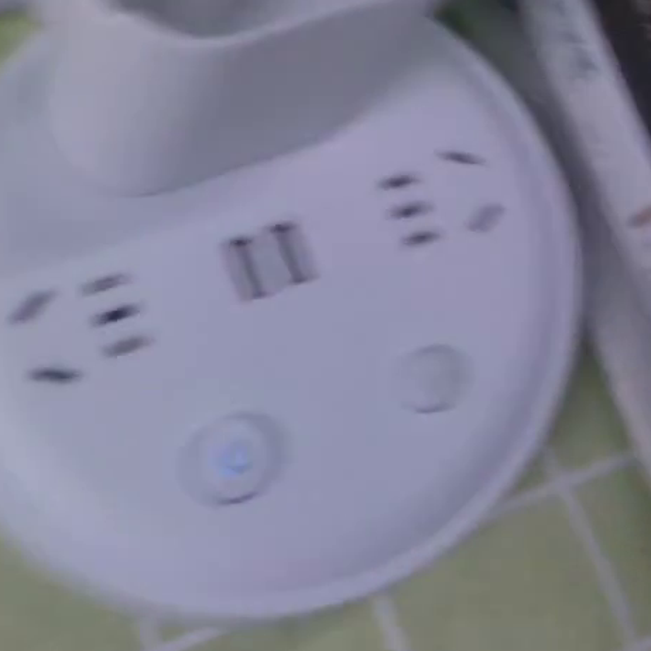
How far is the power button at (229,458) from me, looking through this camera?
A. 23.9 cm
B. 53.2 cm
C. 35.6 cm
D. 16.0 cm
A. 23.9 cm
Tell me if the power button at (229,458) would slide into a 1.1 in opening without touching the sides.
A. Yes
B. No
A. Yes
